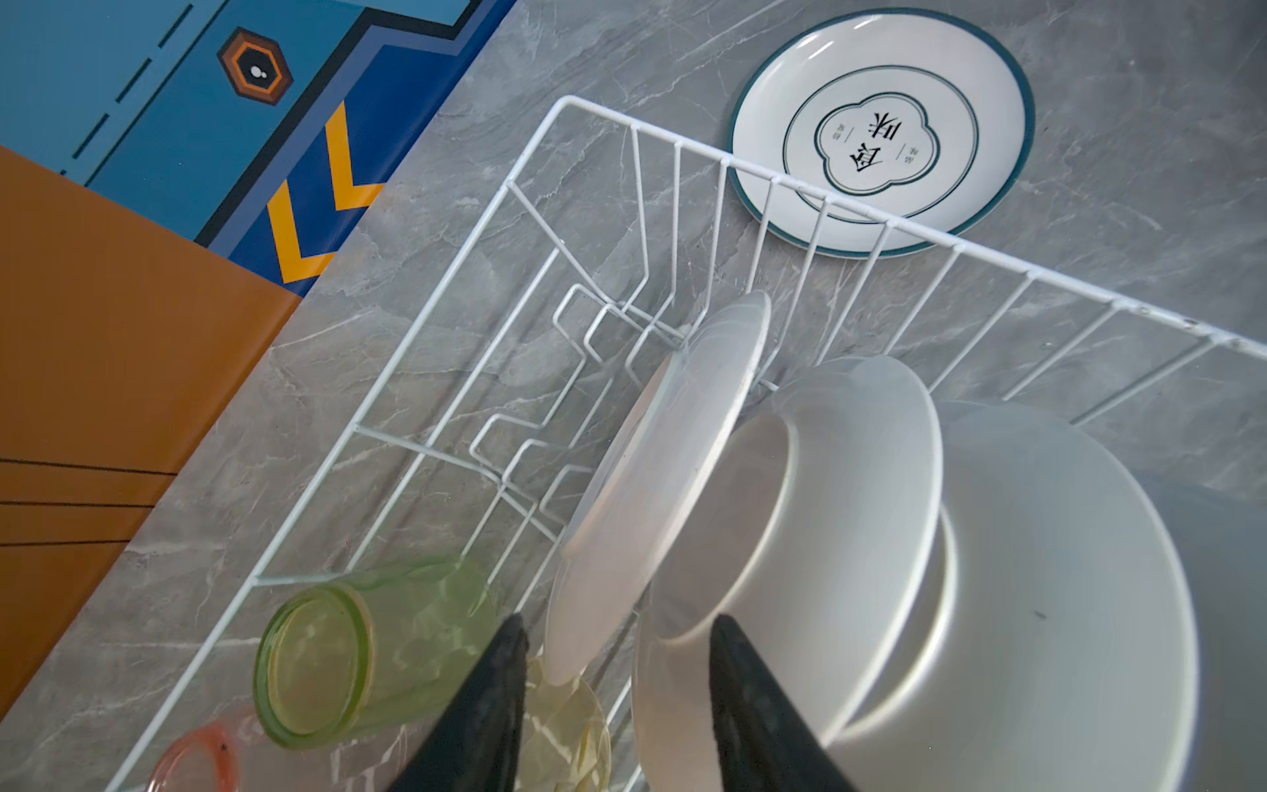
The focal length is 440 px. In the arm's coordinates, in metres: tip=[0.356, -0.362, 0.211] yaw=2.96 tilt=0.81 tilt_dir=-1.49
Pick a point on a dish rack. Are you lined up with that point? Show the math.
Dish rack: at (644, 315)
Spot straight below the gripper: (670, 599)
Gap right in the picture ~ -0.026 m
Gap up in the picture ~ 0.165 m
Picture right, in the arm's axes = (cos(yaw), sin(yaw)) = (cos(2.96), sin(2.96)) = (-0.984, 0.181)
Picture up, in the arm's axes = (-sin(yaw), cos(yaw)) = (-0.181, -0.984)
Move = gap right * picture right + gap up * picture up = -0.026 * (-0.984, 0.181) + 0.165 * (-0.181, -0.984) = (-0.004, -0.167) m
Goal = tip + move = (0.356, -0.362) + (-0.004, -0.167) = (0.352, -0.529) m
Distance to move = sqrt((-0.004)**2 + (-0.167)**2) = 0.167 m
Lined up (within 0.02 m)? 0.167 >= 0.02, so no
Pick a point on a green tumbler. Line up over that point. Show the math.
Green tumbler: at (371, 647)
Spot straight below the gripper: (670, 599)
Gap right in the picture ~ -0.136 m
Gap up in the picture ~ -0.021 m
Picture right, in the arm's axes = (cos(yaw), sin(yaw)) = (cos(2.96), sin(2.96)) = (-0.984, 0.181)
Picture up, in the arm's axes = (-sin(yaw), cos(yaw)) = (-0.181, -0.984)
Move = gap right * picture right + gap up * picture up = -0.136 * (-0.984, 0.181) + (-0.021) * (-0.181, -0.984) = (0.138, -0.004) m
Goal = tip + move = (0.356, -0.362) + (0.138, -0.004) = (0.494, -0.366) m
Distance to move = sqrt(0.138**2 + (-0.004)**2) = 0.138 m
Lined up before the move (within 0.02 m)? 0.138 >= 0.02, so no
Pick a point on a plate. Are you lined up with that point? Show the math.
Plate: at (886, 108)
Spot straight below the gripper: (670, 599)
Gap right in the picture ~ 0.148 m
Gap up in the picture ~ 0.278 m
Picture right, in the arm's axes = (cos(yaw), sin(yaw)) = (cos(2.96), sin(2.96)) = (-0.984, 0.181)
Picture up, in the arm's axes = (-sin(yaw), cos(yaw)) = (-0.181, -0.984)
Move = gap right * picture right + gap up * picture up = 0.148 * (-0.984, 0.181) + 0.278 * (-0.181, -0.984) = (-0.196, -0.247) m
Goal = tip + move = (0.356, -0.362) + (-0.196, -0.247) = (0.160, -0.609) m
Distance to move = sqrt((-0.196)**2 + (-0.247)**2) = 0.315 m
Lined up (within 0.02 m)? 0.315 >= 0.02, so no
